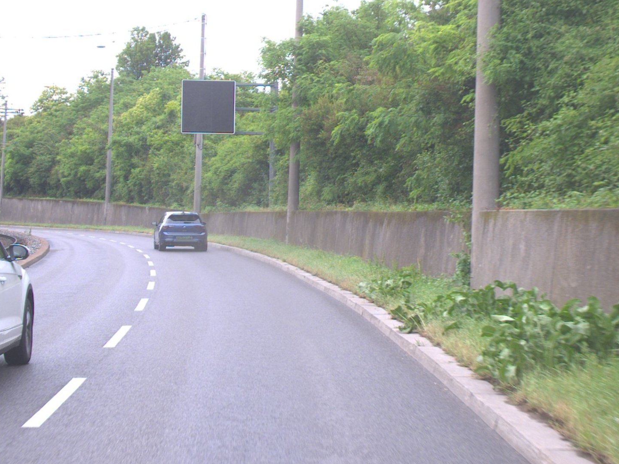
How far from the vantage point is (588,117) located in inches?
734

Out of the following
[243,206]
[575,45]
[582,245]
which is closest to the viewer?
[582,245]

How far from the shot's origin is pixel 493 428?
34.0 feet

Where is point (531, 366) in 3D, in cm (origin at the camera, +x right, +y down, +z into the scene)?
(170, 102, 1122)

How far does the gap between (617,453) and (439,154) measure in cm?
2410

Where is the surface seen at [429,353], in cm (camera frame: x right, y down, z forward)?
(122, 123, 1488)

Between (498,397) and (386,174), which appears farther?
(386,174)

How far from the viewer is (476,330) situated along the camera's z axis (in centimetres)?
1482

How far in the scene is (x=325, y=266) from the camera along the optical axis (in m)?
32.8

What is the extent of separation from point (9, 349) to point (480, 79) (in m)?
13.1

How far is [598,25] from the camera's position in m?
20.5

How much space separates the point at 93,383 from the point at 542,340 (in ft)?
13.0

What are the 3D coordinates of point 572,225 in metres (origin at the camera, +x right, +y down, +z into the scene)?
(2.84, -0.07, 15.78)

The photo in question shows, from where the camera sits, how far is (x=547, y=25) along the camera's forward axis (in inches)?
807

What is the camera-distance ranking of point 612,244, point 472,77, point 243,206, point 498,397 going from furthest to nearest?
point 243,206, point 472,77, point 612,244, point 498,397

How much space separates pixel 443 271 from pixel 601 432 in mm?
15518

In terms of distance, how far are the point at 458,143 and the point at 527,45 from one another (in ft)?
24.6

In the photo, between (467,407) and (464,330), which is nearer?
(467,407)

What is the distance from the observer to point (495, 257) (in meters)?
20.1

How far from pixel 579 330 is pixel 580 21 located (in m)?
9.89

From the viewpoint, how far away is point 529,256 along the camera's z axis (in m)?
17.9

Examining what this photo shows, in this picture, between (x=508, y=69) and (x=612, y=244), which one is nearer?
(x=612, y=244)

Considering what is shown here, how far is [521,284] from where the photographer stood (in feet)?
51.6
